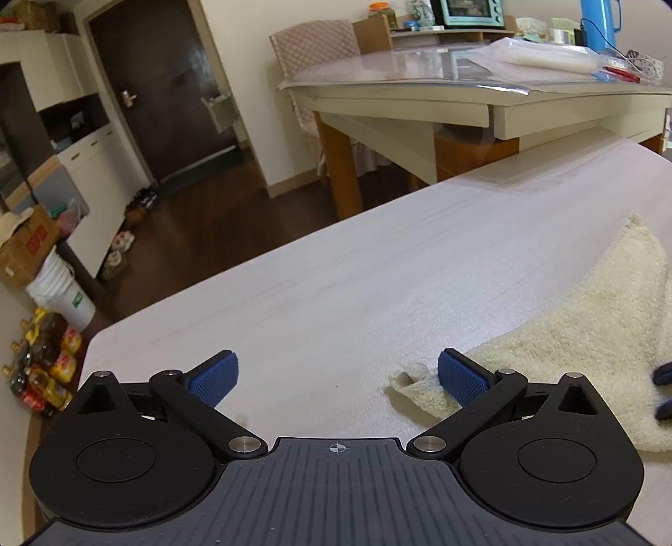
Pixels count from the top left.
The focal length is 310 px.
Tell which is farther away: pixel (156, 443) or pixel (510, 69).
A. pixel (156, 443)
B. pixel (510, 69)

B

If I drew a straight line from pixel (156, 443) to pixel (77, 230), how long would it be?
A. 127.6 centimeters
B. 47.7 centimeters
C. 78.0 centimeters
D. 208.7 centimeters

D

I'm checking: pixel (475, 410) further than 10 centimeters from the camera?
A. No
B. Yes

A

What's the distance between pixel (510, 69) and pixel (475, 410)?
A. 46.1 centimeters
B. 21.8 centimeters

A

Which is closer to where the photo was taken from, pixel (229, 109) or pixel (335, 185)?
A. pixel (229, 109)
B. pixel (335, 185)

B

Give an estimate of the distance between pixel (335, 185) and pixel (229, 109).
A. 186.5 centimeters
B. 392.2 centimeters
C. 825.0 centimeters

A

How much distance separates the camera from pixel (603, 235)?
A. 37.6 centimeters
B. 9.8 centimeters
C. 5.0 centimeters
D. 19.2 centimeters

D

